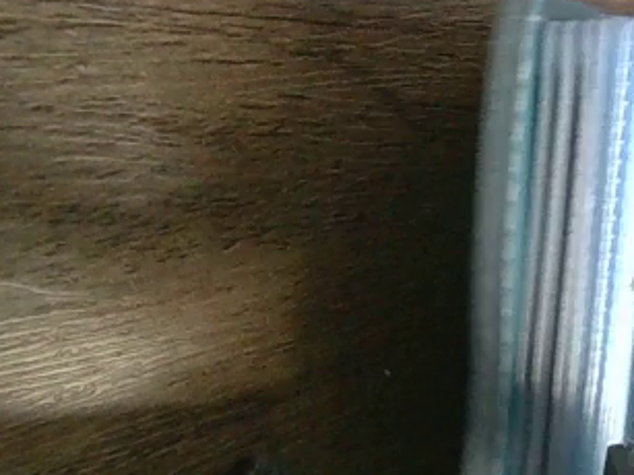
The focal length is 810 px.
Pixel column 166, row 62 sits 8 cm from the camera.
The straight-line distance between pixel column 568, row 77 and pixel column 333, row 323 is 4 cm.
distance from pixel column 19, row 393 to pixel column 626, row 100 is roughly 7 cm
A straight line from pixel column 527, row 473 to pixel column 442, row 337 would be 3 cm long.
